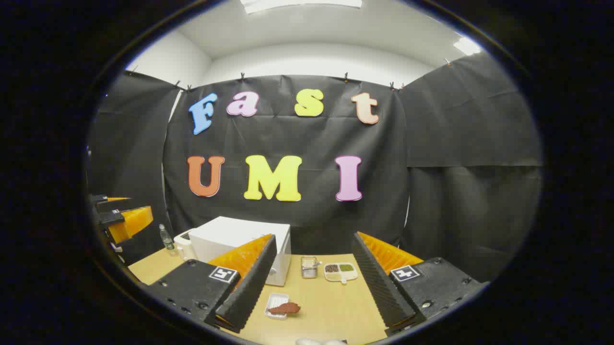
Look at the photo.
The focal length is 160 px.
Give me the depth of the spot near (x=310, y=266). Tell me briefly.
Roughly 609 mm.
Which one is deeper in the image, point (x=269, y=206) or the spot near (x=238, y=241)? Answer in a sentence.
Point (x=269, y=206) is further.
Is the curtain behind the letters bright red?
No, it's black
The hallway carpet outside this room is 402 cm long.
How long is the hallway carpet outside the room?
The hallway carpet is 402 cm long.
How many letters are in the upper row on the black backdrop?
Four
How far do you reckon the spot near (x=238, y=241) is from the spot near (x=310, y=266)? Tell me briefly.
358 mm or so.
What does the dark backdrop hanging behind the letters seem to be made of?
Fabric
